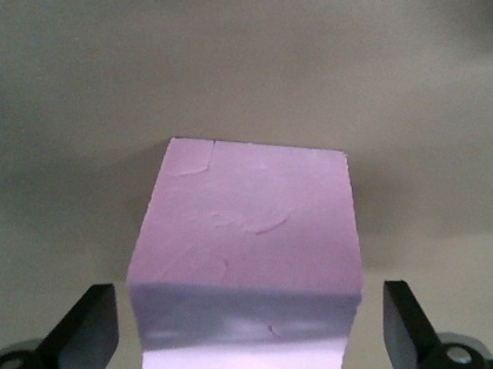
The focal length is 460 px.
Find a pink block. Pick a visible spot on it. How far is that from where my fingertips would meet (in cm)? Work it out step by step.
Where the fingertips would meet: pixel (251, 289), depth ≈ 16.4 cm
Pink block: pixel (246, 272), depth ≈ 11.8 cm
Forward = object depth − fingertip depth = 11.8 − 16.4 = -4.6 cm
Right of the fingertips ≈ 0.2 cm
Down from the fingertips ≈ -2.1 cm
Total distance = √(forward² + right² + down²) = √((-4.6)² + 0.2² + (-2.1)²) = 5.1 cm
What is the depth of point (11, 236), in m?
0.19
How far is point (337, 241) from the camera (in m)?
0.13
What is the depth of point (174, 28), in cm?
13.8
